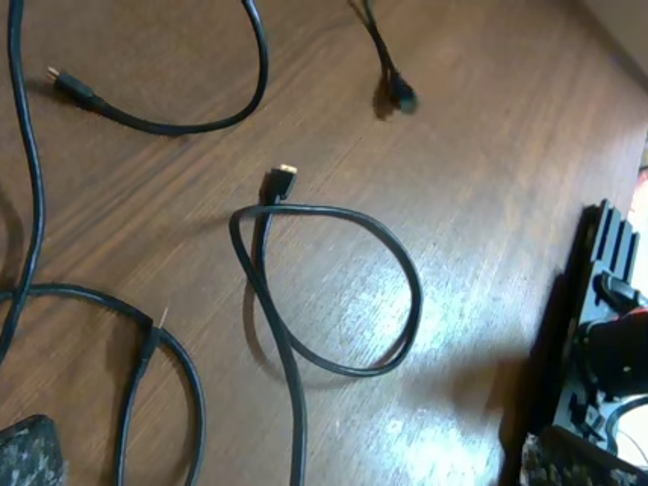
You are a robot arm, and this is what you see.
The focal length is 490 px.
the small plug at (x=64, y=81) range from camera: 11.7 inches
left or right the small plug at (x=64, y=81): left
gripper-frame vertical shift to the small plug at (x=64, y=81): 1.8 inches up
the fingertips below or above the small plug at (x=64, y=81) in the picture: below
